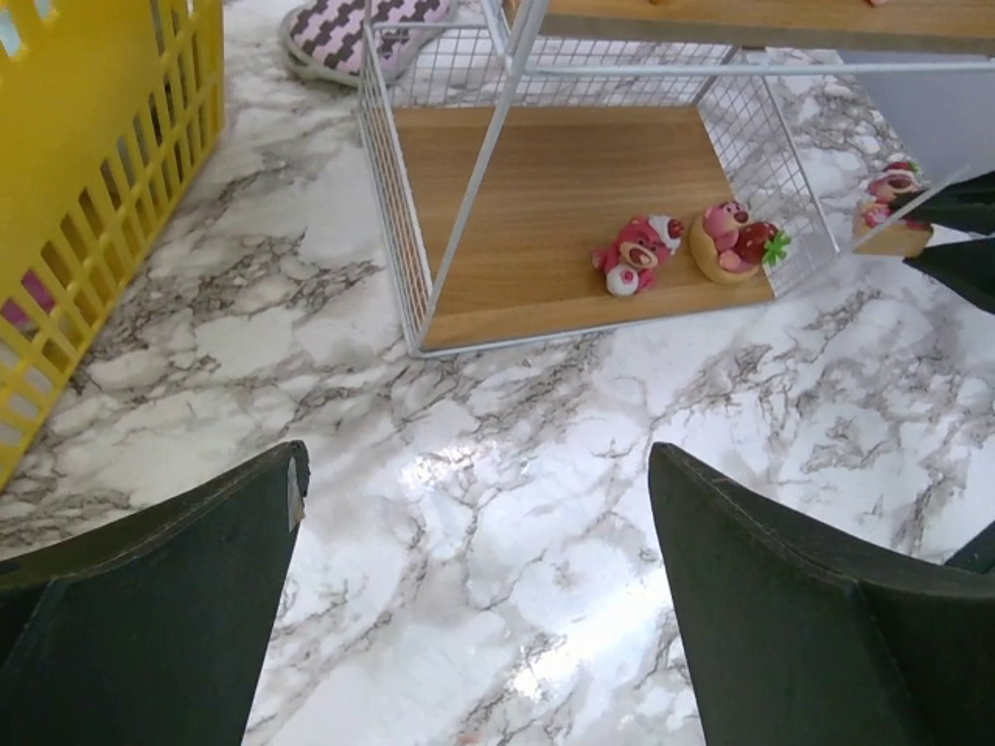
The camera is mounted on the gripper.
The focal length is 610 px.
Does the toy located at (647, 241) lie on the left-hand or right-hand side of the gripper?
right
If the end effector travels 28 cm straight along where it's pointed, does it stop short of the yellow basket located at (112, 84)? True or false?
false
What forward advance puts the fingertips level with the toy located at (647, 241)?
24.9 cm
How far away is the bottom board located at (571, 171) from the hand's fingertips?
37.6 cm
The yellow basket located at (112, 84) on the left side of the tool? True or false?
true
